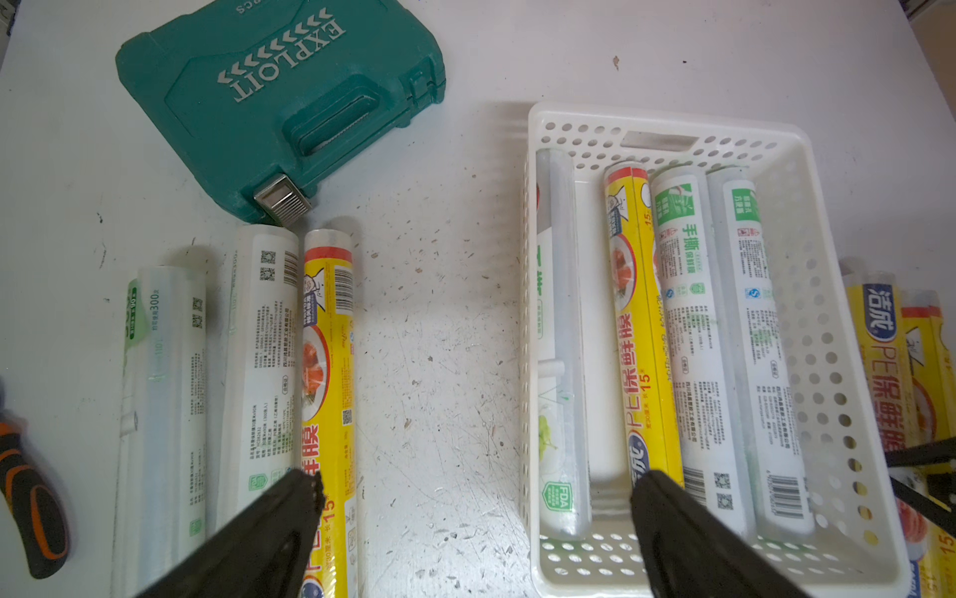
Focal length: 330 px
**Question:** How far forward along the tool axis does the barcode at (x=784, y=489) sit relative to the gripper's fingertips? Write numbers in words.
**Answer:** Four inches.

**Question:** lateral/vertical alignment correction for the green tool case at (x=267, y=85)
Write numbers in words.
**Answer:** Left: seven inches, up: four inches.

**Question:** how much sideways and how much vertical for the gripper to target the white basket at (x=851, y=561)
Write numbers in words.
**Answer:** Right: ten inches, down: seven inches.

**Question:** The gripper should point straight at the barcode at (x=784, y=489). How far must it move in each in-plane direction? Write numbers in words.
**Answer:** Right: nine inches, down: six inches.

**Question:** In the direction the gripper is pointing, how far off is the white basket? Write numbers in words.
**Answer:** Three inches.

**Question:** So how far away from us is the green tool case in this picture? Write numbers in words.
**Answer:** Twelve inches.

